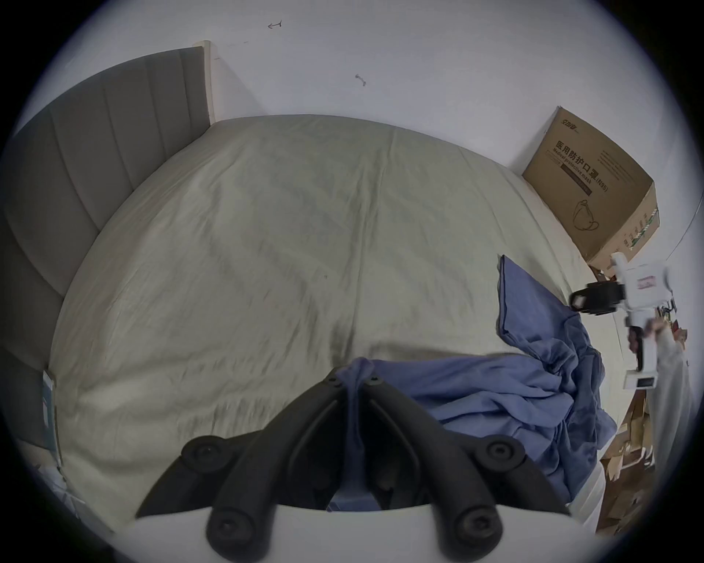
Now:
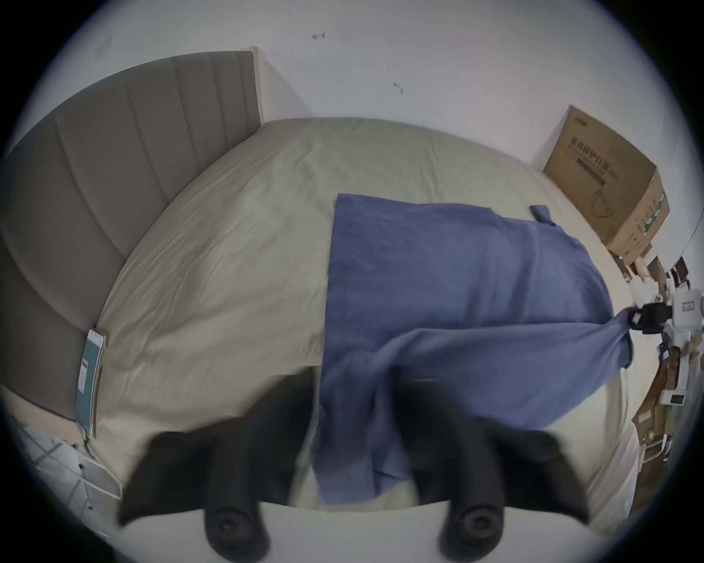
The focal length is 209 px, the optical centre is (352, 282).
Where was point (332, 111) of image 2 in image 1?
[286, 108]
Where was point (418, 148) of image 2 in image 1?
[369, 150]
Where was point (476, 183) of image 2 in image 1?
[433, 195]
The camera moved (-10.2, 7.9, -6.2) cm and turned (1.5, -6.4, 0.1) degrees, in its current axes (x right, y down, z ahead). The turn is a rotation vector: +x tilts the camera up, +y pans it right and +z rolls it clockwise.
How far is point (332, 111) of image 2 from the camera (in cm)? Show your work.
In image 1: (286, 108)
Lens distortion: too large to triangulate
Depth ~ 69.8 cm
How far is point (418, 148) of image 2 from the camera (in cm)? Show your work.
In image 1: (369, 150)
Lens distortion: too large to triangulate
Depth ~ 50.9 cm
